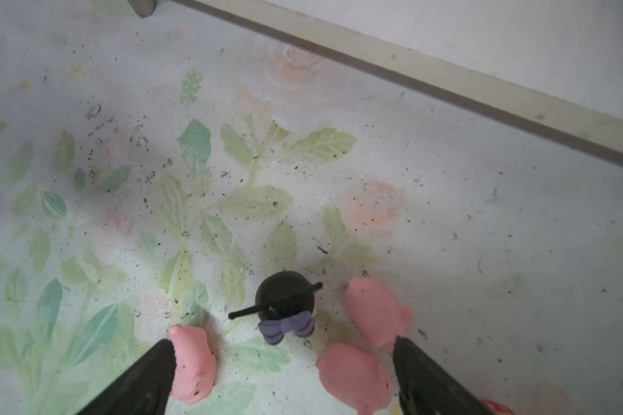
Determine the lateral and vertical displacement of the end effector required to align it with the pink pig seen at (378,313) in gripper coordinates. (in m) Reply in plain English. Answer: The gripper should go 0.060 m right and 0.026 m down.
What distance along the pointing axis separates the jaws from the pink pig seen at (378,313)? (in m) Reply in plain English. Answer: Estimated 0.042 m.
